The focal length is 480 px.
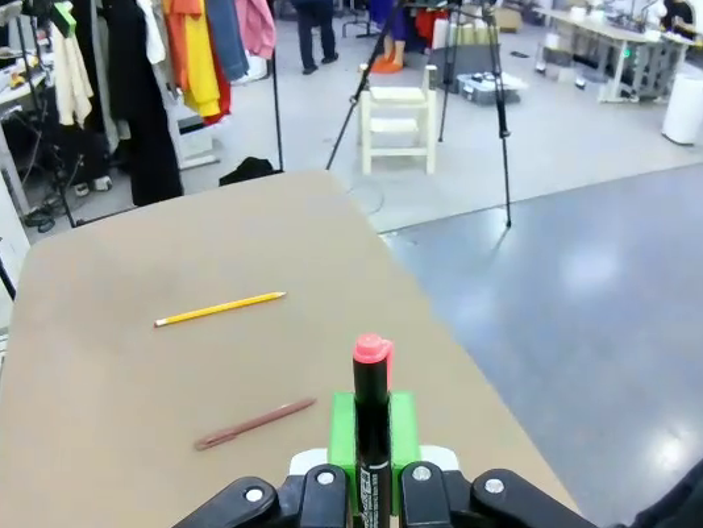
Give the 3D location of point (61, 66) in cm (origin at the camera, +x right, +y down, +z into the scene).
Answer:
(-100.4, -69.5, 135.0)

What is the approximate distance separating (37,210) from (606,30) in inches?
184.81

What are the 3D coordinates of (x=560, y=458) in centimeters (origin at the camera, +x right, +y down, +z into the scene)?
(69.1, 64.0, 139.2)

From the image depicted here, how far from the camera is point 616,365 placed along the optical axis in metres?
1.68

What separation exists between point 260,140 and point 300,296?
9.083 ft

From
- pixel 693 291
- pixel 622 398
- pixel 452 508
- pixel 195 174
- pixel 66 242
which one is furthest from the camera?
pixel 195 174

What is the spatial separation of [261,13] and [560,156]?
2.29 m

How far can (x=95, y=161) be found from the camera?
103.77 inches

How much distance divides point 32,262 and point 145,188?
1198mm

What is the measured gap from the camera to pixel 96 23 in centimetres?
130.4

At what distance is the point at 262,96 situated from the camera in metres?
3.90

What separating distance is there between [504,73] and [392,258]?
14.568 feet

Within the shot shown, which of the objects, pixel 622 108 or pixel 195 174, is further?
pixel 622 108

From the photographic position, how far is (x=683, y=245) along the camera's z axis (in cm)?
228.0

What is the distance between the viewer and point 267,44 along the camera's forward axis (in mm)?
1748

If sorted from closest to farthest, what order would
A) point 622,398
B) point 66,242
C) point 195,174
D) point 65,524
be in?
point 65,524
point 66,242
point 622,398
point 195,174

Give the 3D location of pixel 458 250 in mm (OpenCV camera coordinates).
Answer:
(509, -65, 2239)

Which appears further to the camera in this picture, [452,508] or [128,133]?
[128,133]

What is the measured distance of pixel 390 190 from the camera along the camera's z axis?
264.0cm

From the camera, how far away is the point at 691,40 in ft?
12.38

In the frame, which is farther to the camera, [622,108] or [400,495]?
[622,108]

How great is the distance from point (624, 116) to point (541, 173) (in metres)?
1.84

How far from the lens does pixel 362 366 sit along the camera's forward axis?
0.12 meters
